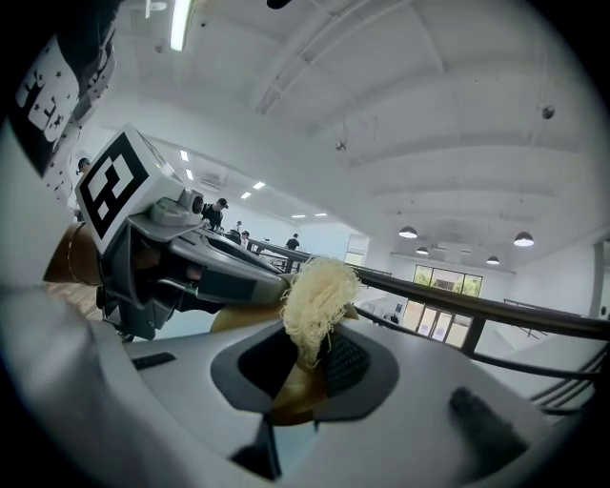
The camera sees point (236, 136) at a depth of 2.143 m.
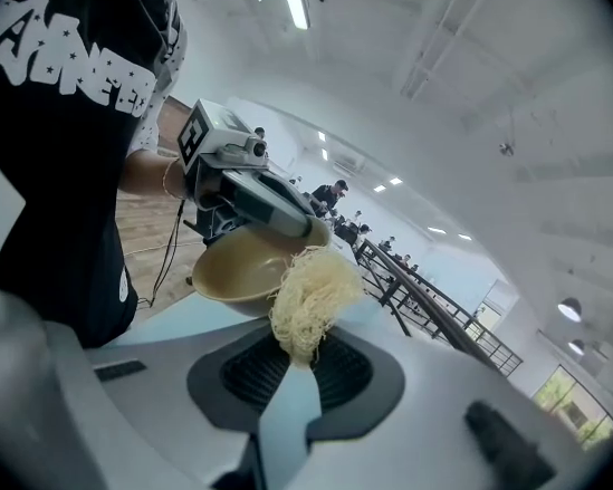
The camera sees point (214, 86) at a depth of 2.055 m.
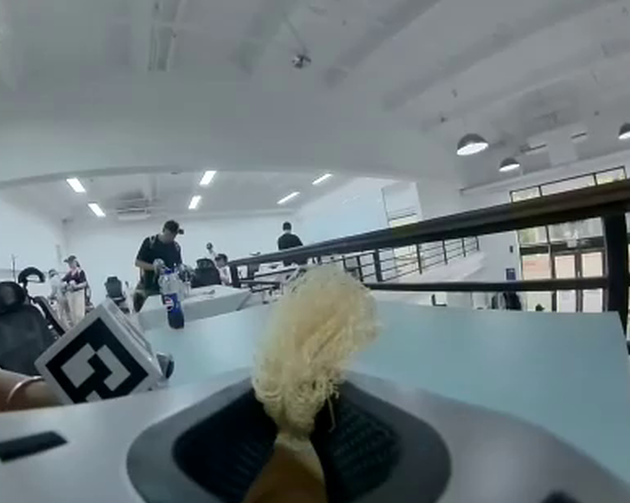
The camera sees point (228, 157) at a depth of 2.896 m.
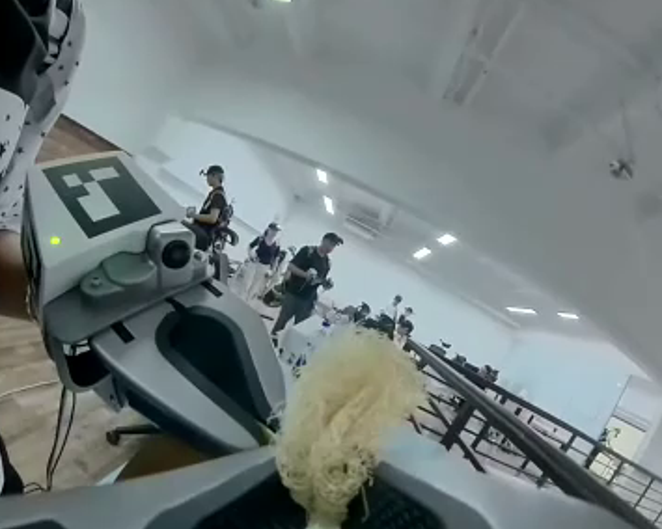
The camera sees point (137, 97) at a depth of 2.551 m.
